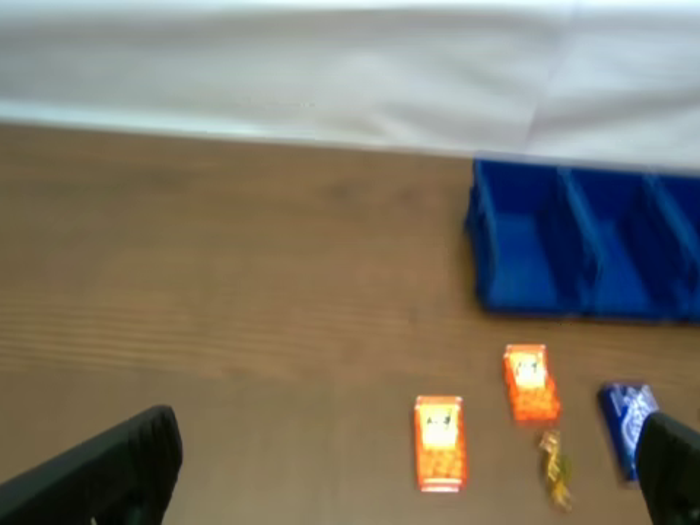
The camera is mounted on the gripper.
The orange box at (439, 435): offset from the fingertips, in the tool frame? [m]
0.019 m right; 0.215 m down; 0.205 m forward.

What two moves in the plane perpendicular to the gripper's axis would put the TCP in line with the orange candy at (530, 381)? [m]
0.099 m right; 0.203 m down.

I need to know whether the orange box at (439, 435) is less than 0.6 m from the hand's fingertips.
Yes.

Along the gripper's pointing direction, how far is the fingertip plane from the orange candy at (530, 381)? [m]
0.260 m.

